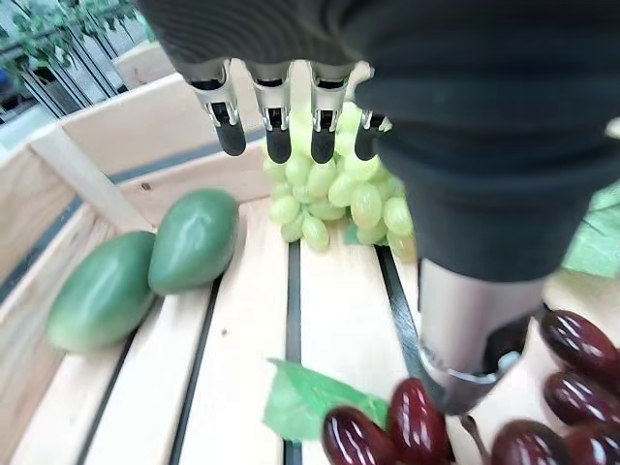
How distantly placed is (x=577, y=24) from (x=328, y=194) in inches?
8.27

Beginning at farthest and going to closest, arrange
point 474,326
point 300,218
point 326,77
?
1. point 300,218
2. point 326,77
3. point 474,326

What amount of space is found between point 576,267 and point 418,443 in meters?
0.141

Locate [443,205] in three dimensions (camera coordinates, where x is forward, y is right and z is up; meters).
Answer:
(0.055, 0.023, 0.008)

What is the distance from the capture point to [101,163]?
12.36 inches

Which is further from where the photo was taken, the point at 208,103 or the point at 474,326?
the point at 208,103

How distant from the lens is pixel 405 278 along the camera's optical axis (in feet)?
0.752

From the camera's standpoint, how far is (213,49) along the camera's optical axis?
76mm

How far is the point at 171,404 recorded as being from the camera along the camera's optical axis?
0.694 ft

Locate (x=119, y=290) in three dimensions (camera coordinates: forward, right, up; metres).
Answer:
(0.242, -0.156, -0.032)

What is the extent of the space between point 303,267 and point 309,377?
0.101 meters

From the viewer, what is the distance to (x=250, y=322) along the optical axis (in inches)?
9.39

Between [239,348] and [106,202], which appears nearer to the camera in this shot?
[239,348]

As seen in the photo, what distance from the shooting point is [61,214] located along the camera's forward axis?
0.304 metres

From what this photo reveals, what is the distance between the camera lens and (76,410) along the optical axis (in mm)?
231

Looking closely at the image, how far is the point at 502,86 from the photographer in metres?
0.042

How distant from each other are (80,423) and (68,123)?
0.261 m
